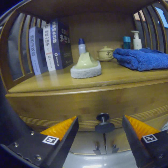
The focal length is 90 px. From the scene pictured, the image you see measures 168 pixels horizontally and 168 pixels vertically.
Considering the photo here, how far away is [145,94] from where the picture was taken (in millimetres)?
139

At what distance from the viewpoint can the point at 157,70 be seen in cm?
16.7

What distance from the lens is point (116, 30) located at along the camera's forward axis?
391mm

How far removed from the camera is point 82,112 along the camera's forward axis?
16.1 centimetres

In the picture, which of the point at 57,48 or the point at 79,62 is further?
the point at 57,48

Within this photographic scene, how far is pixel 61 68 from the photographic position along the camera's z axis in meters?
0.34

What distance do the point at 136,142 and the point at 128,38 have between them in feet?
1.51

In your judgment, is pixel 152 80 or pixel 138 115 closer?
pixel 152 80

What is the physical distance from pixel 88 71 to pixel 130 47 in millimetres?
347

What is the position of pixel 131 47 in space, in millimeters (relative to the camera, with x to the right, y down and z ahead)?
(242, -229, 381)

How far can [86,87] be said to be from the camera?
15.5cm

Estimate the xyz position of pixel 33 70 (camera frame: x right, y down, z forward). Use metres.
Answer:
(-0.214, -0.066, 0.319)

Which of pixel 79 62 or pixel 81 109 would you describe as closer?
pixel 81 109

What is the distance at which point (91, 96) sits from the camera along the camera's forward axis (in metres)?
0.15

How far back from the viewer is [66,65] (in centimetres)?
39.0

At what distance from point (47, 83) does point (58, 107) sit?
67 mm

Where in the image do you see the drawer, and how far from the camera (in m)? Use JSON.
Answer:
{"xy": [98, 103], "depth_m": 0.150}

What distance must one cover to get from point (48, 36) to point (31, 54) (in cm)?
10.7
